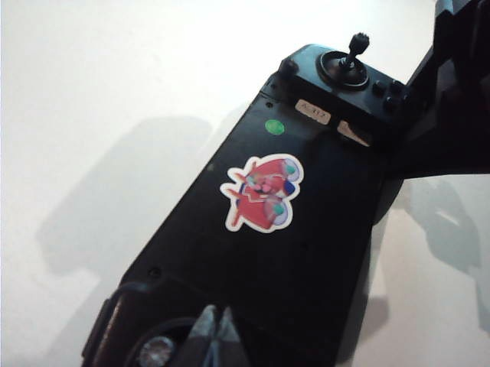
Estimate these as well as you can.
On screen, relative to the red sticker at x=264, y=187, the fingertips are lower.
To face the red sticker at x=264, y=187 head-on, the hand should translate 0.6 inches to the right and 0.1 inches up.
